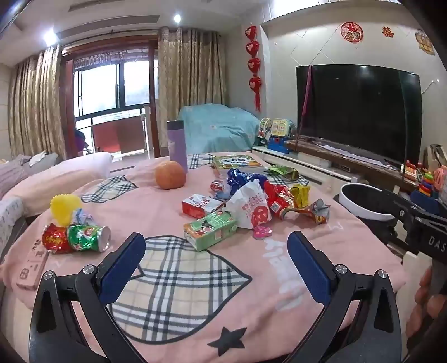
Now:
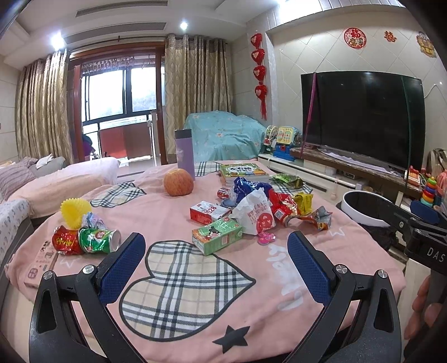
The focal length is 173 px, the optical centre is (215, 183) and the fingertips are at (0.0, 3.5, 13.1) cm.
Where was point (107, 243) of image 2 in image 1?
[95, 240]
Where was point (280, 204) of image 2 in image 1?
[276, 197]
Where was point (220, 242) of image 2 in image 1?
[214, 237]
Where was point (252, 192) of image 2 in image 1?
[247, 184]
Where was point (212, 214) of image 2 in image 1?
[205, 207]
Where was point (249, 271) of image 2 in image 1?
[244, 268]
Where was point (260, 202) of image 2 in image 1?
[255, 195]
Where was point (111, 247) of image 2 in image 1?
[100, 244]
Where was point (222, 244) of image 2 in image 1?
[216, 239]
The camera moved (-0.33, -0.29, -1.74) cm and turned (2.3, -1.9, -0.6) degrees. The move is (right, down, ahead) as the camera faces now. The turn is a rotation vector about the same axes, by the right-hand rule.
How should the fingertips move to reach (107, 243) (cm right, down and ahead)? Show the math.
Same point in image 1: (95, 240)
Lens distortion: too large to triangulate
Depth by eye ≈ 25.0 cm
Right of the camera ≈ -19.2 cm
Down from the camera ≈ 10.6 cm
From the fingertips = (right, down, depth) − fingertips = (-19.2, 10.6, 25.0) − (0.0, 3.5, 13.1) = (-19.2, 7.1, 11.9) cm
If I closed now, would that point be between the fingertips? no
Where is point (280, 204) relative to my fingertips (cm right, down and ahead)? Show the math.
Same point in image 1: (276, 197)
Lens distortion: small
Without the rotation = (276, 197) rotated by (-2.3, 1.9, 0.6) degrees = (283, 205)
Disparity in x = 283 − 280 = 3 px, too small to triangulate
Depth by eye ≈ 34.1 cm
Right of the camera ≈ 13.5 cm
Down from the camera ≈ 4.4 cm
From the fingertips = (right, down, depth) − fingertips = (13.5, 4.4, 34.1) − (0.0, 3.5, 13.1) = (13.5, 0.9, 21.0) cm
If I closed now, would that point be between the fingertips? no
